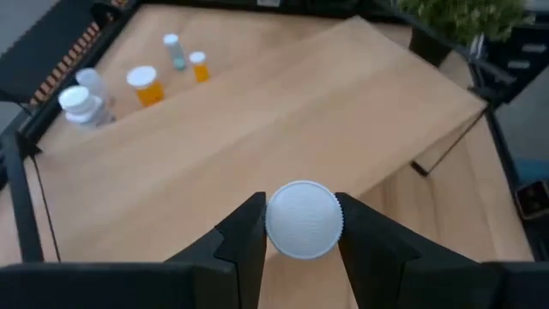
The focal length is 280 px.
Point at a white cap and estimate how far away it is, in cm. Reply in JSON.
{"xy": [304, 215], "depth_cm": 8.8}
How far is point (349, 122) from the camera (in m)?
0.272
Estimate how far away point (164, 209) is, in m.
0.223
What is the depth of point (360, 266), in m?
0.082
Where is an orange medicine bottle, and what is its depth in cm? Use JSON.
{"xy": [141, 80], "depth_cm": 42.0}
